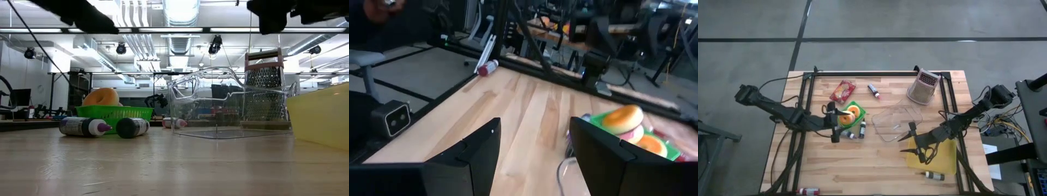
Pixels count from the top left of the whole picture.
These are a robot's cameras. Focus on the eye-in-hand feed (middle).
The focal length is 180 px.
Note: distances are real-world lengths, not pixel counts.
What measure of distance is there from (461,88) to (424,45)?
297.4cm

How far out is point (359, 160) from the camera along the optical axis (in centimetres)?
25.5

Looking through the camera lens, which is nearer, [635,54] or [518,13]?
[635,54]

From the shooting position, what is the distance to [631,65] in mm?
4324

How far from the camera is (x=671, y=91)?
3395 mm

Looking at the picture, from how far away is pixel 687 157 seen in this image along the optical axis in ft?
1.35

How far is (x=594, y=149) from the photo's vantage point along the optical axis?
0.08 meters

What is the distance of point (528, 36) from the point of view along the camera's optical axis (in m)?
0.60

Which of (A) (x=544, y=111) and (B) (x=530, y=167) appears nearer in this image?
(B) (x=530, y=167)

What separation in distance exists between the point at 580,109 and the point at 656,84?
13.156 feet

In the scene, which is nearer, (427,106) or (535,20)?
(427,106)

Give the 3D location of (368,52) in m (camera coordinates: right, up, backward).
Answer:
(-0.563, 0.157, -0.640)

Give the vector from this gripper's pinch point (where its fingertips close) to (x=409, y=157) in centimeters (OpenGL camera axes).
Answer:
(-18.8, -7.9, -16.7)

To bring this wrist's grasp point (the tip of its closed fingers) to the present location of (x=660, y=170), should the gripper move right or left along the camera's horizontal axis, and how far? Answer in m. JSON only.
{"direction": "right", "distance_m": 0.025}

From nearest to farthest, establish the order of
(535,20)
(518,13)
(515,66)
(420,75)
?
1. (518,13)
2. (515,66)
3. (535,20)
4. (420,75)

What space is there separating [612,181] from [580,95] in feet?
1.88

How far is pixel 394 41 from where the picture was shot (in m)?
2.54

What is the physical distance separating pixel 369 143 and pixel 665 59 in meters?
5.02

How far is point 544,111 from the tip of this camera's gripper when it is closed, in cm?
37.4

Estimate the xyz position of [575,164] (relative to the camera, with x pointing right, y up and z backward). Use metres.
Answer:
(0.101, -0.131, -0.341)

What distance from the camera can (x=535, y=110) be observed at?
469 millimetres

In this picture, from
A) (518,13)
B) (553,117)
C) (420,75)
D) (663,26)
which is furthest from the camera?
(420,75)

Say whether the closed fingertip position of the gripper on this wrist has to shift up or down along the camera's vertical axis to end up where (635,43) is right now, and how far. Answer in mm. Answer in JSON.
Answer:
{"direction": "up", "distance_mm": 117}

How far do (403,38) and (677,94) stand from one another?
4.86m

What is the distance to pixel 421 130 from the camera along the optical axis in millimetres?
327

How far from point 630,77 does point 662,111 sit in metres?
3.47

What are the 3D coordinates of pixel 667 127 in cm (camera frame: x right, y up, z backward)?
(45.8, -9.8, -55.5)
